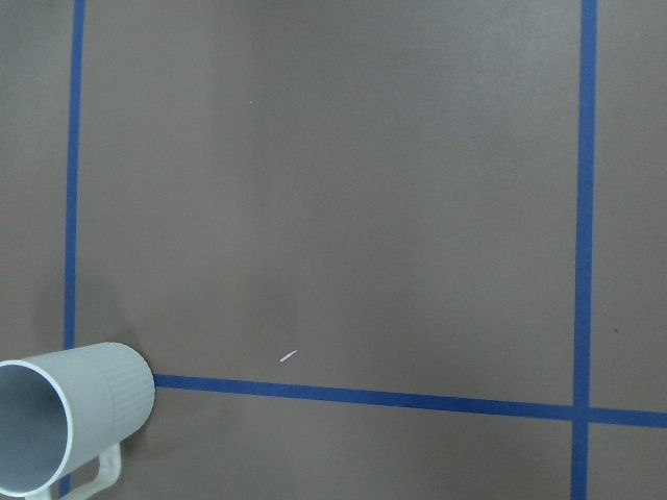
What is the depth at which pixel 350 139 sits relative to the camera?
358mm

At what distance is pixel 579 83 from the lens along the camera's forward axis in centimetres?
32.9

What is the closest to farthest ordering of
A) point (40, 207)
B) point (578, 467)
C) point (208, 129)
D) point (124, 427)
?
point (578, 467), point (124, 427), point (208, 129), point (40, 207)

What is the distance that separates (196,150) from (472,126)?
0.211m

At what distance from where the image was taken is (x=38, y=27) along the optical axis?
0.414 metres

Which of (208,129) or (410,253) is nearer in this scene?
(410,253)

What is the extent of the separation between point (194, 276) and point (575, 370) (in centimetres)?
28.5

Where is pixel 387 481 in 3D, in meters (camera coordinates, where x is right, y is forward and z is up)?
(0.038, 0.346, -0.168)

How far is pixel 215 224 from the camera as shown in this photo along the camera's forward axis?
377 millimetres

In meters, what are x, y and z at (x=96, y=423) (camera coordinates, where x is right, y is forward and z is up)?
(-0.154, 0.311, -0.113)

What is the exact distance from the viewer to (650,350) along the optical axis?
1.035ft

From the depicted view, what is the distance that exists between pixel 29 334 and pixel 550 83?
45.4 cm

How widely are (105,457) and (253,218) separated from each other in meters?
0.217

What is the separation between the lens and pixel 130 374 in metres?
0.358

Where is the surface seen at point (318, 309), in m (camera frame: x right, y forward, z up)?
(-0.012, 0.359, -0.046)

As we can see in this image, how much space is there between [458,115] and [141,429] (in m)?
0.343

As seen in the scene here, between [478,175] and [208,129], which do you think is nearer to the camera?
[478,175]

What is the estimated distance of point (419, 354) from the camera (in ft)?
1.129

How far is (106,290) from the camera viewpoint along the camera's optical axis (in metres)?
0.394

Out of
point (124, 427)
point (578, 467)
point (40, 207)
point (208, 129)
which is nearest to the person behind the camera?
point (578, 467)

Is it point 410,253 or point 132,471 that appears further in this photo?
point 132,471

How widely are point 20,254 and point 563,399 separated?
442 millimetres

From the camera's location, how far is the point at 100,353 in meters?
0.352
